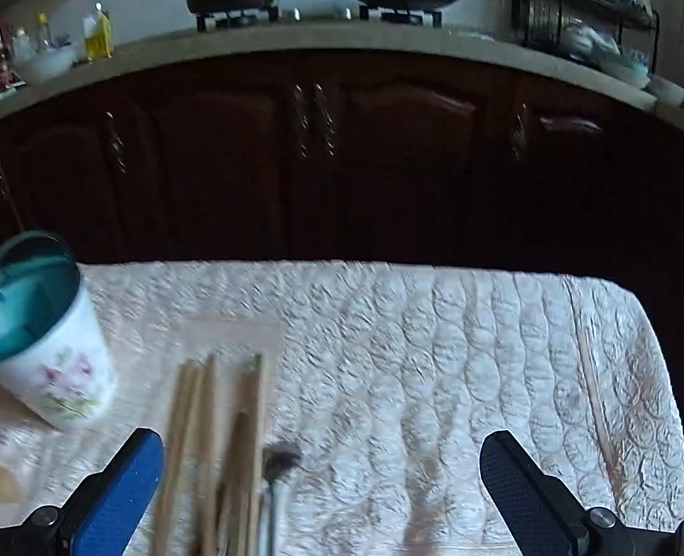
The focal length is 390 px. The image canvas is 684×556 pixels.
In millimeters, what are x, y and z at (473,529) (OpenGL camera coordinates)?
(94, -167, -213)

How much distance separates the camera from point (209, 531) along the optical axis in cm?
20.6

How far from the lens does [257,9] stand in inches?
30.82

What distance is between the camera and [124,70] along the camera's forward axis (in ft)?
1.940

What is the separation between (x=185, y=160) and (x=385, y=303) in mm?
600

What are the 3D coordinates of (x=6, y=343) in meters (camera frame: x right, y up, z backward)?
(-0.294, -0.047, -0.243)

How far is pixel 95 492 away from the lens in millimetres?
66

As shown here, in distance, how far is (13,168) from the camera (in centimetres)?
68.3

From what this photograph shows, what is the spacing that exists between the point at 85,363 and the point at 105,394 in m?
0.049

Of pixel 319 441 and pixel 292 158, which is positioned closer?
pixel 319 441

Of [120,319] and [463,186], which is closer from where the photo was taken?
[120,319]

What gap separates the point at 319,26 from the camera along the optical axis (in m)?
0.581

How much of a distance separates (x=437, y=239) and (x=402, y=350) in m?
0.579

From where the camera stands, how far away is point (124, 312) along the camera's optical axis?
1.140ft

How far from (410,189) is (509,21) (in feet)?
2.736

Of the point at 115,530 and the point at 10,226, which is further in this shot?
the point at 10,226

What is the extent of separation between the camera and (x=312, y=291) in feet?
1.151
